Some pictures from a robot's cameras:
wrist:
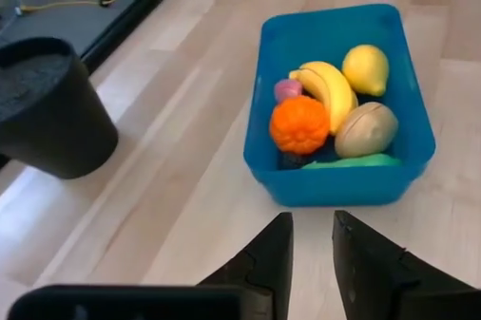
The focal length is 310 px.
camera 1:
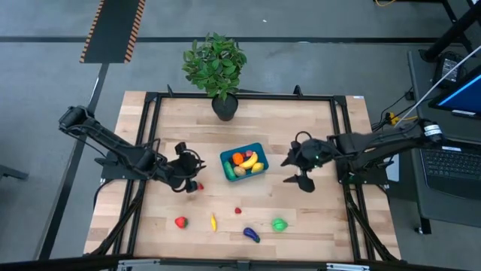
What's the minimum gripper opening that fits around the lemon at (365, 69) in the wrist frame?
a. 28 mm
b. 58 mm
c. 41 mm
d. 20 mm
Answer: c.
